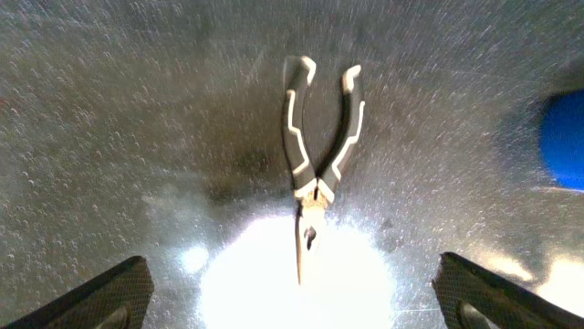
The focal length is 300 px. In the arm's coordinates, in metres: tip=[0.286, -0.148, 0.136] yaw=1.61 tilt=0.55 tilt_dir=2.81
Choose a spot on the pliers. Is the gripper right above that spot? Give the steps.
Pliers: at (315, 188)
Going straight down, the gripper lands at: (261, 220)
Error right in the picture ~ 0.038 m
Error up in the picture ~ 0.024 m
Picture right, in the arm's axes = (cos(yaw), sin(yaw)) = (cos(1.61), sin(1.61)) = (-0.039, 0.999)
Picture up, in the arm's axes = (-sin(yaw), cos(yaw)) = (-0.999, -0.039)
Move = error right * picture right + error up * picture up = 0.038 * (-0.039, 0.999) + 0.024 * (-0.999, -0.039) = (-0.025, 0.037) m
Goal = tip + move = (0.286, -0.148) + (-0.025, 0.037) = (0.261, -0.111) m
Length of the move = sqrt((-0.025)**2 + 0.037**2) = 0.045 m
Lined up (within 0.02 m)? 0.045 >= 0.02, so no
